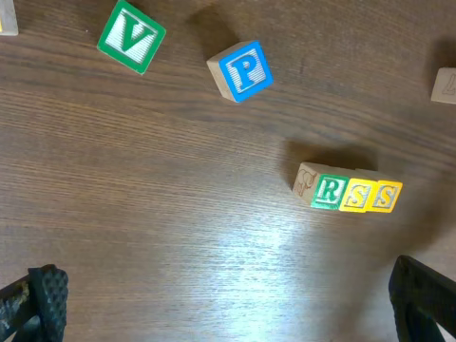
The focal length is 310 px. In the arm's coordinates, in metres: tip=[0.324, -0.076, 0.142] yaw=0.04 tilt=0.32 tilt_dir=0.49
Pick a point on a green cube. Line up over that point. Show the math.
Green cube: pixel (133, 36)
Where the gripper would land: (161, 154)
Gap right in the picture ≈ -0.016 m
Gap up in the picture ≈ 0.080 m
Picture right, in the arm's axes = (cos(yaw), sin(yaw)) = (cos(0.04), sin(0.04)) = (0.999, 0.040)
Picture up, in the arm's axes = (-sin(yaw), cos(yaw)) = (-0.040, 0.999)
Move = gap right * picture right + gap up * picture up = -0.016 * (0.999, 0.040) + 0.080 * (-0.040, 0.999) = (-0.019, 0.079) m
New position = tip + move = (0.324, -0.076) + (-0.019, 0.079) = (0.305, 0.003) m
Distance to move = sqrt((-0.019)^2 + 0.079^2) = 0.081 m
Lined up before moving (within 0.02 m)? 0.081 >= 0.02, so no
